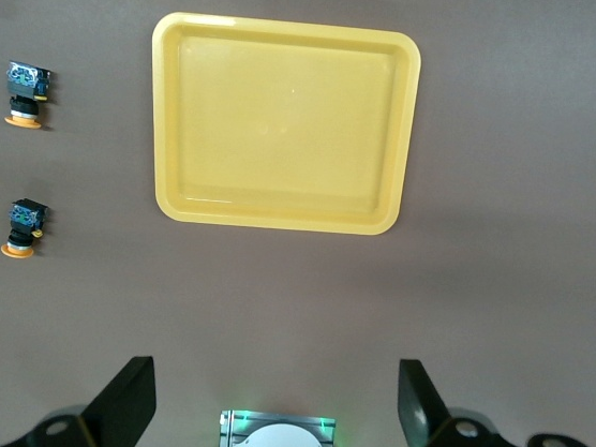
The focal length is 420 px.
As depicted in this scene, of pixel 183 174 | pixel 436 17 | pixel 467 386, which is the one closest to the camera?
pixel 436 17

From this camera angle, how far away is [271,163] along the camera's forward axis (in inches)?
22.82

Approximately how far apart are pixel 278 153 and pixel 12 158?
1.217ft

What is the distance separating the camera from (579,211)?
0.59 meters

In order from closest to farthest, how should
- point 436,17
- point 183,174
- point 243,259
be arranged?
1. point 436,17
2. point 183,174
3. point 243,259

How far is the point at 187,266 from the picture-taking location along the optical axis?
628mm

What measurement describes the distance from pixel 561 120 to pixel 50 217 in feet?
2.41

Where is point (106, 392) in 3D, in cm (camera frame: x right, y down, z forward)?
(-5.7, 5.0, 12.5)

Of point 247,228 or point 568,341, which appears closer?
point 247,228

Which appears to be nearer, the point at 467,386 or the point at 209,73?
the point at 209,73

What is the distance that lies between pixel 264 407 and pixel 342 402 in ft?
0.43

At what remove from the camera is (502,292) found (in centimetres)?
63.4

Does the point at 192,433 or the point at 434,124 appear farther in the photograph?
the point at 192,433

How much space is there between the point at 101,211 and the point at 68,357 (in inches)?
10.26

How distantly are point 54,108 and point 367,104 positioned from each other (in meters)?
0.42

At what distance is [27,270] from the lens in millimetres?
633

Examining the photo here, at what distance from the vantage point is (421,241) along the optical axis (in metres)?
0.61

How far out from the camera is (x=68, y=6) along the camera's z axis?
0.52 metres

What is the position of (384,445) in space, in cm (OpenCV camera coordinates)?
(15.2, 39.0, 72.5)

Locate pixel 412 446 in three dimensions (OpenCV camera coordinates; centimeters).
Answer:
(3.6, 7.0, 12.8)

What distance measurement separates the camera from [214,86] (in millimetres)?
549

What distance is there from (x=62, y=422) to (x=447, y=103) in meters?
0.56

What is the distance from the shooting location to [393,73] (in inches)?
21.29
